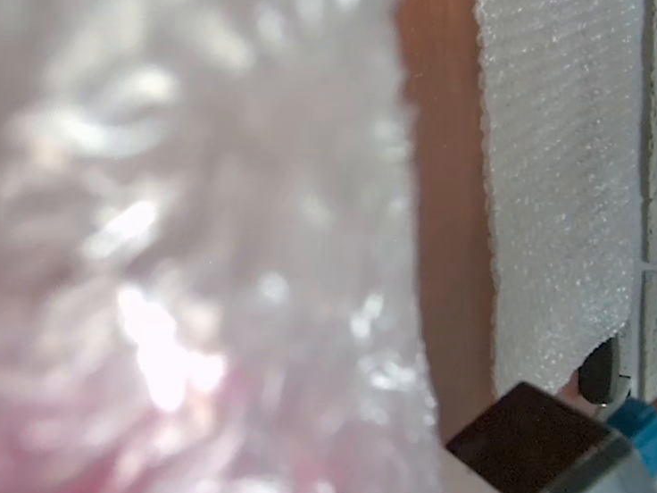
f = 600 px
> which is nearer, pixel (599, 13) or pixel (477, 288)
Pixel (477, 288)
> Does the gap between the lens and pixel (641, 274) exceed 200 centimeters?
No
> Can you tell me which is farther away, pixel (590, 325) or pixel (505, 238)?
Pixel (590, 325)
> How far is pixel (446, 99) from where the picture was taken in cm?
~26.2 centimeters
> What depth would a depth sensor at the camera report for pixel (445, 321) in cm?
~27.6 centimeters
